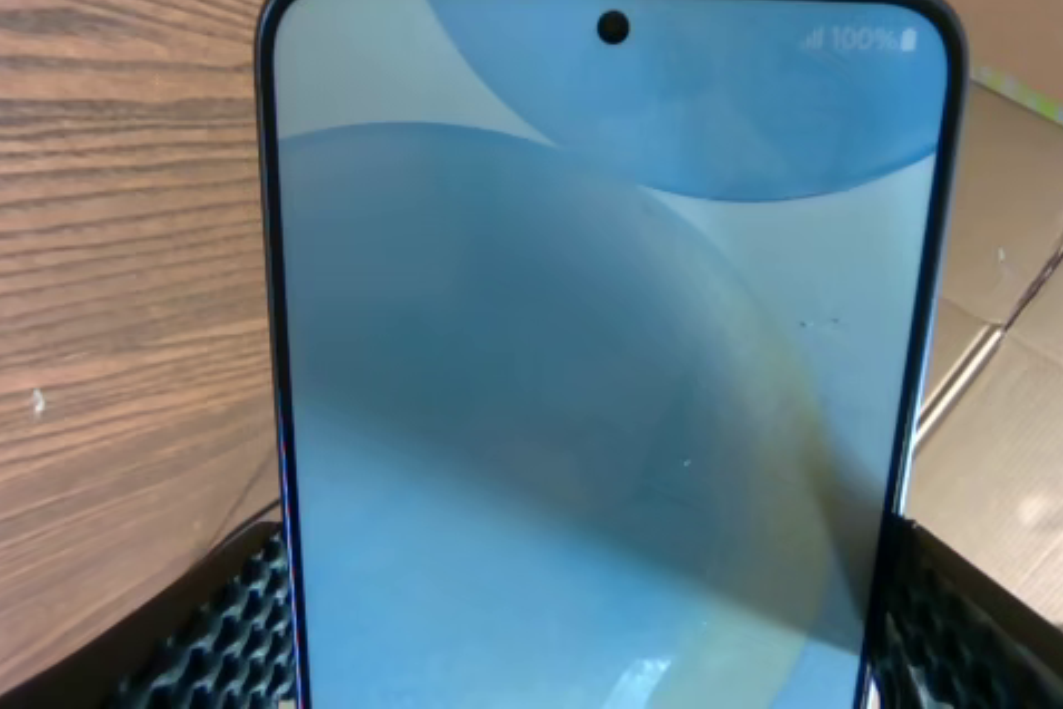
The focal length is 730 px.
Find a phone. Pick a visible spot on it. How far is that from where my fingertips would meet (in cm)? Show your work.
Where the fingertips would meet: at (558, 565), depth ≈ 9.5 cm
Phone: at (605, 166), depth ≈ 7.9 cm
Forward = object depth − fingertip depth = 7.9 − 9.5 = -1.6 cm
Right of the fingertips ≈ 0.5 cm
Down from the fingertips ≈ -4.9 cm
Straight-line distance = √(forward² + right² + down²) = √((-1.6)² + 0.5² + (-4.9)²) = 5.2 cm
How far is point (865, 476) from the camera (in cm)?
8.5
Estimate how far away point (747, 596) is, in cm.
8.8
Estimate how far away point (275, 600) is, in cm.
8.5
